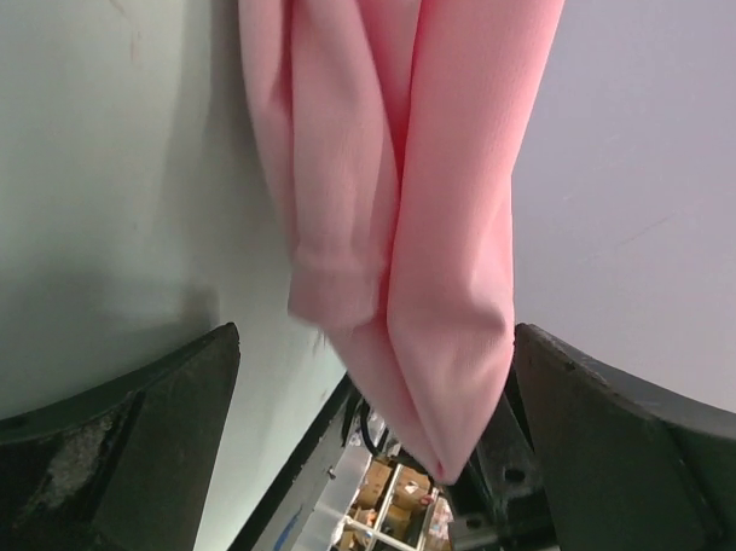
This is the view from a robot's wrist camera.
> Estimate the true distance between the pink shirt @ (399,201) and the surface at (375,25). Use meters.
around 0.040 m
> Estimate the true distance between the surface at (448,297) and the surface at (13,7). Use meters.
around 0.097 m
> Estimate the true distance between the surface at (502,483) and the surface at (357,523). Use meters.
around 4.357 m
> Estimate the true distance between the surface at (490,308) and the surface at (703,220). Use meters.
around 0.668 m
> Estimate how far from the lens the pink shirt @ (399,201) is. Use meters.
around 0.119 m
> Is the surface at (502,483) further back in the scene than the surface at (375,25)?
yes
